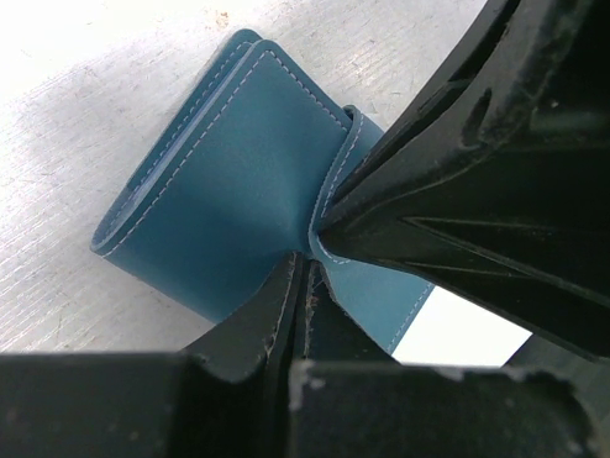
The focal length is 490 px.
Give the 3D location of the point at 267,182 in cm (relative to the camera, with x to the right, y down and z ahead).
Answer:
(-1.1, -1.3, 13.9)

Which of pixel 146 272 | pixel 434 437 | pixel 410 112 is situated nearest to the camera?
pixel 434 437

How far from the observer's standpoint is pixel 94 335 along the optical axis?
0.468 ft

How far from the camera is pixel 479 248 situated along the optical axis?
0.328 feet

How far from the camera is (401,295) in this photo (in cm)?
16.9

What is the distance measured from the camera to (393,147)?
0.378 ft

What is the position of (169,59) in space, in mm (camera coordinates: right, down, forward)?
(-38, -48, 136)

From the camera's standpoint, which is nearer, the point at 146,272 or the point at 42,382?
the point at 42,382

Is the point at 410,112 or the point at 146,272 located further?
the point at 146,272

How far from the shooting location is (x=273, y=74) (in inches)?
5.24

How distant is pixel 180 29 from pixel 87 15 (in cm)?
2.4

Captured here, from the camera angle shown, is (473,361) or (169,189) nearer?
(169,189)

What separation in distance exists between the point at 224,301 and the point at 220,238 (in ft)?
0.062

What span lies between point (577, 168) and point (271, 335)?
57 mm

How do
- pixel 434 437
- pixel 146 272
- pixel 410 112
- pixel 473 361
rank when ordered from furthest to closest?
pixel 473 361
pixel 146 272
pixel 410 112
pixel 434 437

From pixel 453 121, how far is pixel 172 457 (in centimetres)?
6.5

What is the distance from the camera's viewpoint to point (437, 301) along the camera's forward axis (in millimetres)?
201

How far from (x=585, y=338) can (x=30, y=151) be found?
0.458 feet

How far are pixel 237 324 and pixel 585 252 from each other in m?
0.067

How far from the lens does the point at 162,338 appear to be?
152 mm

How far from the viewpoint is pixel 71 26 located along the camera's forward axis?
0.123m

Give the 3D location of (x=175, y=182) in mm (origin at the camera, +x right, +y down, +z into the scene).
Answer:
(-34, -12, 128)

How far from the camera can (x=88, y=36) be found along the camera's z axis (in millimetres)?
126
